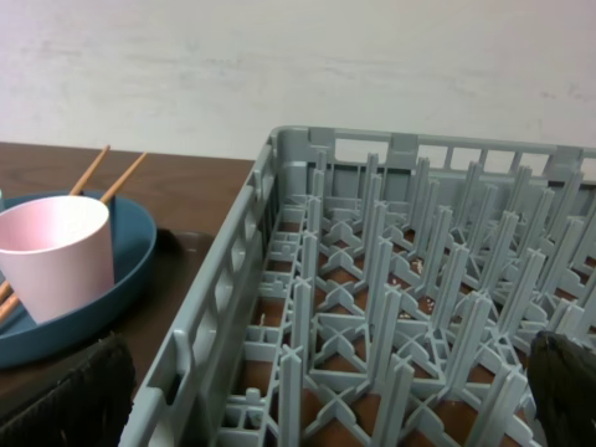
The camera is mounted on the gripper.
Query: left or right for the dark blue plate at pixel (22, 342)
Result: left
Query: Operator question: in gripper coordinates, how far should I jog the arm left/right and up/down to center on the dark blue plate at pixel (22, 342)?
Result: left: 0.187m, then down: 0.101m
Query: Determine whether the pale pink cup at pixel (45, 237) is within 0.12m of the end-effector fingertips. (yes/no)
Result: no
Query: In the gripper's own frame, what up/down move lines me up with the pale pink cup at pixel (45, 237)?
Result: down: 0.066m
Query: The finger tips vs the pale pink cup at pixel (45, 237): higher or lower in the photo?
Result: lower
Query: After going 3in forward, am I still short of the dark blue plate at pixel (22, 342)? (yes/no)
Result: yes
